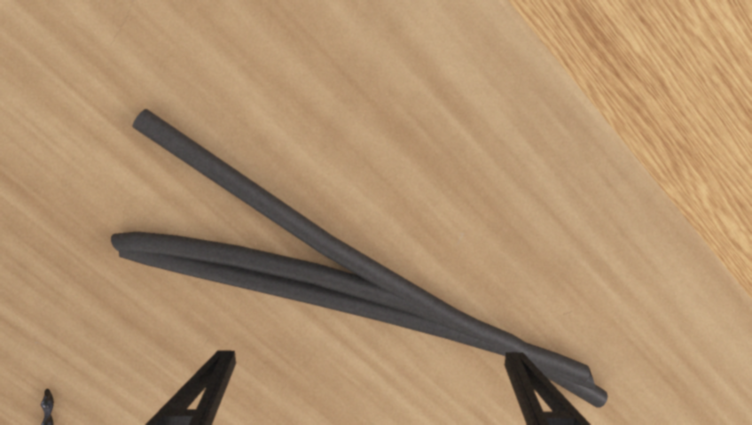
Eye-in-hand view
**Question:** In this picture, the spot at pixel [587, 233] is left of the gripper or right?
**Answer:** right

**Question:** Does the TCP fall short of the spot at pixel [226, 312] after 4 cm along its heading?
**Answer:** No

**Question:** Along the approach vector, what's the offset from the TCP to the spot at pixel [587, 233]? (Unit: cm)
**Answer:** 2

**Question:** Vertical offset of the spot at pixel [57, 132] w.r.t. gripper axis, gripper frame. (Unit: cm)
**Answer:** up by 5

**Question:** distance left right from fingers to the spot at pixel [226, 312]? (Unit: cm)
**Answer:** left by 4

